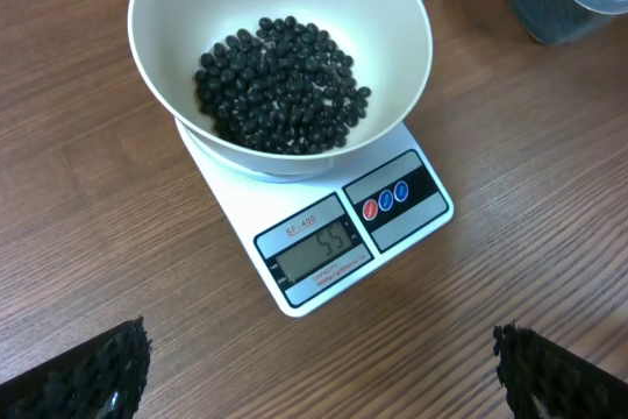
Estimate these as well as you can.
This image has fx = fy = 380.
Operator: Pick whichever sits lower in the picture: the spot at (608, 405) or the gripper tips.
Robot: the spot at (608, 405)
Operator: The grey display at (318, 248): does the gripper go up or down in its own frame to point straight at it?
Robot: down
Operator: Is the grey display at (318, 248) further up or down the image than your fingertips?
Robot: up
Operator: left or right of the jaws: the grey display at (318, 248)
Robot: left
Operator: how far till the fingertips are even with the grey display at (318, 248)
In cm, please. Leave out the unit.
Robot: 15.3
